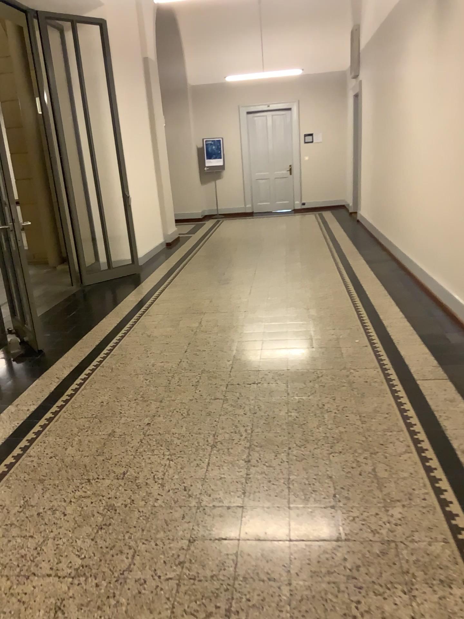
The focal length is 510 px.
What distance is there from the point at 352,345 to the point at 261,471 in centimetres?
170

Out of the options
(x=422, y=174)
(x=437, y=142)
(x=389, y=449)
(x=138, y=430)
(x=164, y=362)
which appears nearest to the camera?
(x=389, y=449)

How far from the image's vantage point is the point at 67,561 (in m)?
2.00

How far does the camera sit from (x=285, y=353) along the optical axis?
3.84 m

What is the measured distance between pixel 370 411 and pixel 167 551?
1.44 metres

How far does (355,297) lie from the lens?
4977 millimetres

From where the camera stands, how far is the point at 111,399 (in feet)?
10.9

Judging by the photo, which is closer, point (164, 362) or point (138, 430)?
point (138, 430)

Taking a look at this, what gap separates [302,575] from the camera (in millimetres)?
1843

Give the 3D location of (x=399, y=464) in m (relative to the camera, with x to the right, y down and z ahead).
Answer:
(0.79, 0.76, 2.41)

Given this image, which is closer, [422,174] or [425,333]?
[425,333]

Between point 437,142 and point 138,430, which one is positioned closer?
point 138,430

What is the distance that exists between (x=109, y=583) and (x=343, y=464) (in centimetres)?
117

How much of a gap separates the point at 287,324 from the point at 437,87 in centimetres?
244

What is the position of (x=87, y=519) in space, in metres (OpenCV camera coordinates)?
(-0.62, 0.94, 2.21)

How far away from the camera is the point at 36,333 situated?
4645 mm

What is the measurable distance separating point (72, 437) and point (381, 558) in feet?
5.79

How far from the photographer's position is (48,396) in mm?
3398

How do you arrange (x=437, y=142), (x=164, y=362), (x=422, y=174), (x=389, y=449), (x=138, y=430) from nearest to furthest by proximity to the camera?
(x=389, y=449)
(x=138, y=430)
(x=164, y=362)
(x=437, y=142)
(x=422, y=174)

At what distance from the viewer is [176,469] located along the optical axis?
2.53m

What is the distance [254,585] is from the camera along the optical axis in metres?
1.83

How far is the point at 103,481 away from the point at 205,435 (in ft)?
1.97

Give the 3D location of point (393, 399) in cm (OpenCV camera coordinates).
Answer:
(97, 57, 304)
